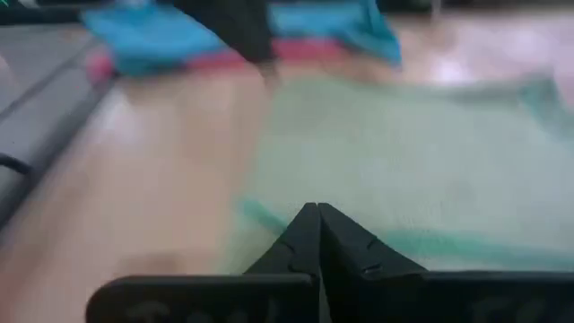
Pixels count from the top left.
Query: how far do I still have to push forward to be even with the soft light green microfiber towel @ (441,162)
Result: 79mm.
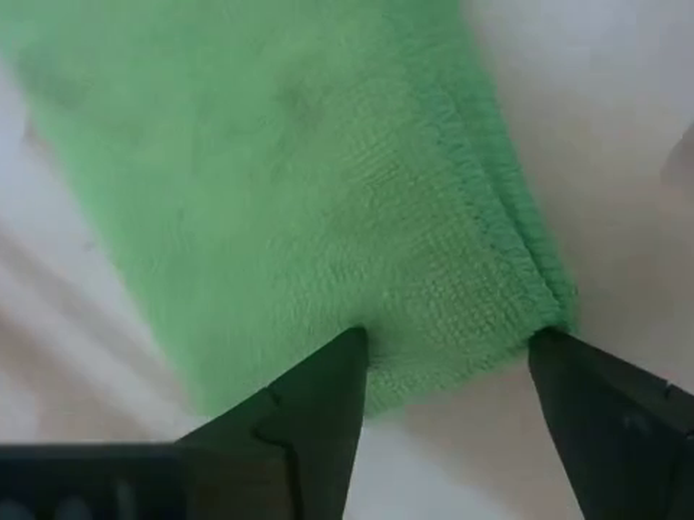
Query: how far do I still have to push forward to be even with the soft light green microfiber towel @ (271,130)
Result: 17mm.
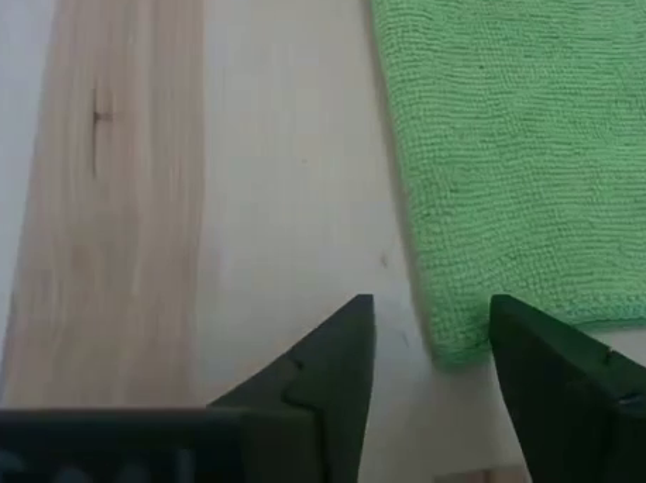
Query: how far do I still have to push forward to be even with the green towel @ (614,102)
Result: 48mm.
